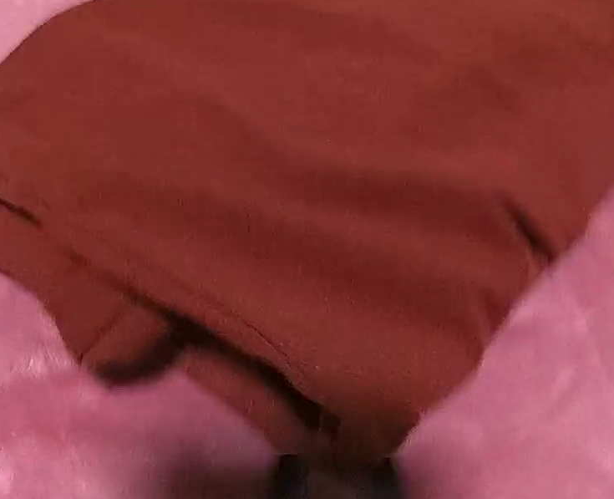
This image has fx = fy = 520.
- Does the dark red garment at column 307, row 171 lie beyond 10 inches of the camera? (Y/N)
Not visible? Then just say "N/A".
- N
- How far is the point at column 312, row 473 located from the point at column 258, row 84?
- My estimate is 5.6 inches.
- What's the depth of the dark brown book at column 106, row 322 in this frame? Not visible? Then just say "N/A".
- N/A
- Compute the depth of the point at column 385, row 57 in camera coordinates.
- The camera is 8.5 inches from the point at column 385, row 57.
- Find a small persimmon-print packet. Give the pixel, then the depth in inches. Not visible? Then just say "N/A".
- N/A
